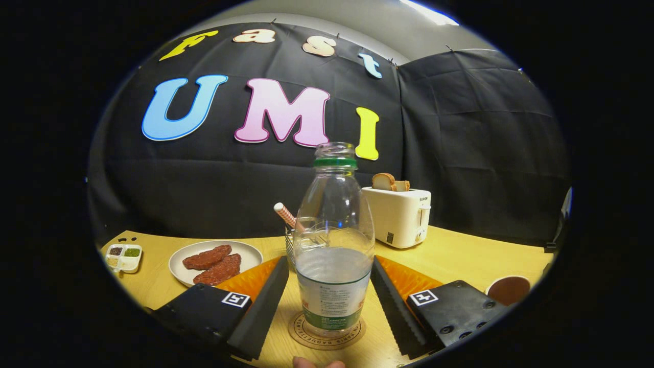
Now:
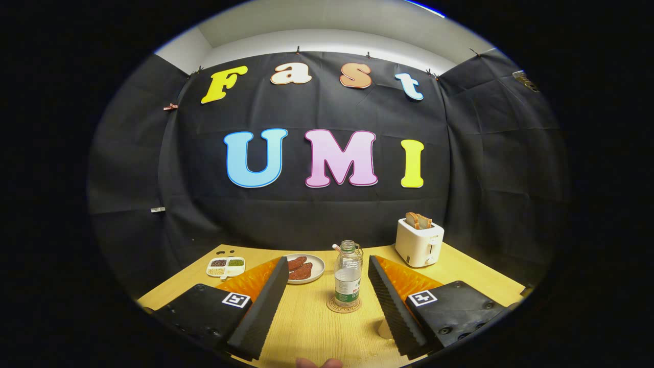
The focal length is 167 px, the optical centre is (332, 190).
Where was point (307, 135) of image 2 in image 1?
[250, 82]
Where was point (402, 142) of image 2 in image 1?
[358, 109]
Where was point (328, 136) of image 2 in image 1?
[275, 86]
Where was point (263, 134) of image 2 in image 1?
[199, 79]
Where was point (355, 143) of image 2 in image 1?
[306, 98]
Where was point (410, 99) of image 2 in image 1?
[369, 75]
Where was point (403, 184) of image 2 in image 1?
[358, 153]
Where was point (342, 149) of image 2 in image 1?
[289, 101]
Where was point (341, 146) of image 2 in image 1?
[288, 98]
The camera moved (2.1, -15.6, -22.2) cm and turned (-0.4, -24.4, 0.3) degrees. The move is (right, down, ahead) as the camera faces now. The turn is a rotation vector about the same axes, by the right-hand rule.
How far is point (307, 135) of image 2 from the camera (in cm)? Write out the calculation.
Match in image 1: (250, 82)
Lens distortion: too large to triangulate
Depth ≈ 72.7 cm
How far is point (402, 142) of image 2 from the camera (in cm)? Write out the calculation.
Match in image 1: (358, 109)
Lens distortion: too large to triangulate
Depth ≈ 82.8 cm
